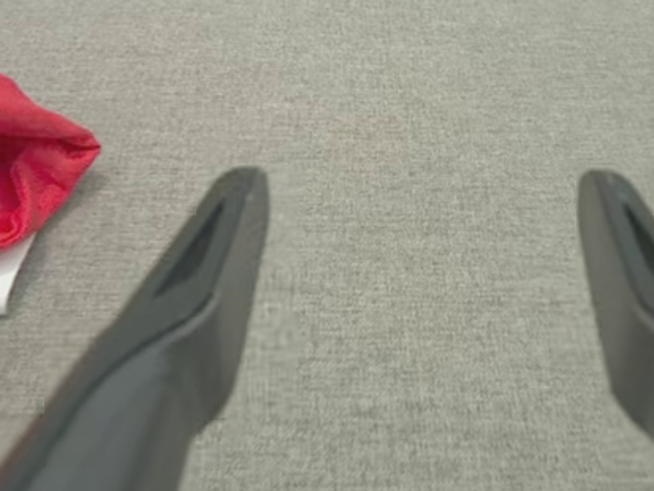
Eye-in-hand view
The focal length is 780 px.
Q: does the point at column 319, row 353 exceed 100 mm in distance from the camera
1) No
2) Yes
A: 2) Yes
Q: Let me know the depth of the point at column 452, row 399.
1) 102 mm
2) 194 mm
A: 2) 194 mm
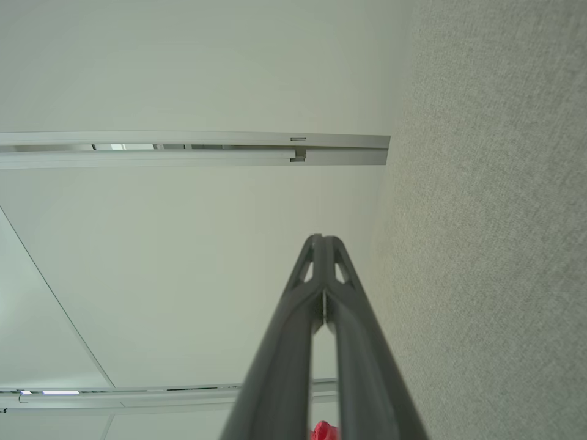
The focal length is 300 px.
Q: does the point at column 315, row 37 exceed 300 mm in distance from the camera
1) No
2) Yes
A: 2) Yes
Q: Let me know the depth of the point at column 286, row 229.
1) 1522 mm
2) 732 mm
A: 2) 732 mm
